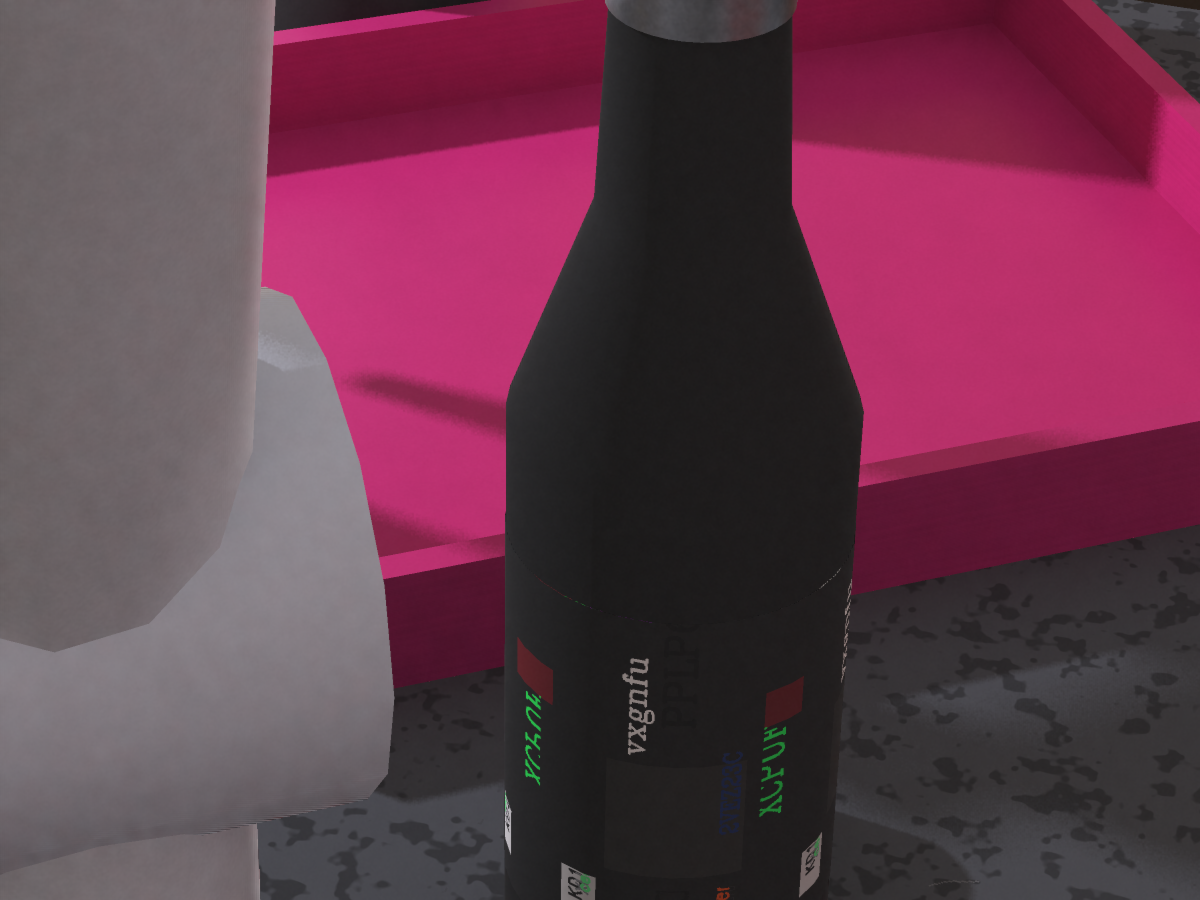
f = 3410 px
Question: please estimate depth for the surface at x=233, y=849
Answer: 479 mm

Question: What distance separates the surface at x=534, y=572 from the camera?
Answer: 570 mm

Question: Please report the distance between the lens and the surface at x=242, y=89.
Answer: 381 mm

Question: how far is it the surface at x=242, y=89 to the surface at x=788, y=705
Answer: 225 mm

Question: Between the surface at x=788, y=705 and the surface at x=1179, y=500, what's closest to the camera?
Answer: the surface at x=788, y=705

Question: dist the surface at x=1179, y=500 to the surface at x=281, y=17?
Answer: 308 mm

